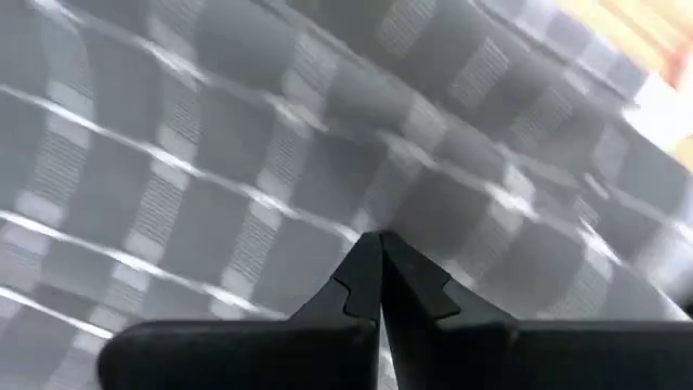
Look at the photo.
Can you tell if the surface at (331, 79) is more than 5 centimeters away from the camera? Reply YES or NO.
YES.
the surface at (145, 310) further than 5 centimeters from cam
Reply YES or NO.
YES.
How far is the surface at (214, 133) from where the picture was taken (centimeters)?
10.6 centimeters.
